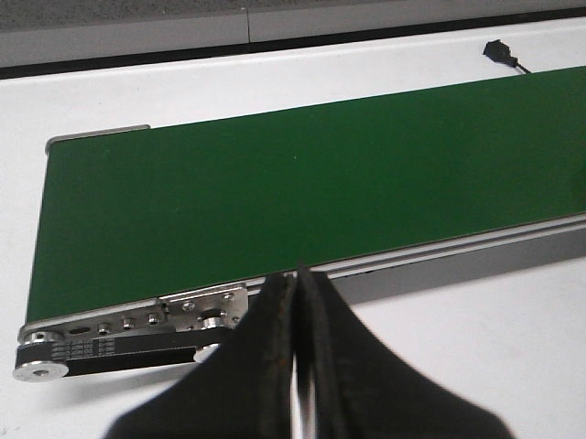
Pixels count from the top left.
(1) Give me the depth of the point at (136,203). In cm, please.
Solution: About 31.5 centimeters
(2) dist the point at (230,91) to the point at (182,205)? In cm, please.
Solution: About 22.1 centimeters
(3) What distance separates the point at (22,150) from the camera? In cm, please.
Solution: About 43.7 centimeters
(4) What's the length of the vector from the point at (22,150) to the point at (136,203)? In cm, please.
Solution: About 20.1 centimeters
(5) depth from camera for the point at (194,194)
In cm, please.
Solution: About 32.1 centimeters
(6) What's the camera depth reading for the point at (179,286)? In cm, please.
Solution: About 27.6 centimeters
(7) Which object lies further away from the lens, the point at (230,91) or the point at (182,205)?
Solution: The point at (230,91)
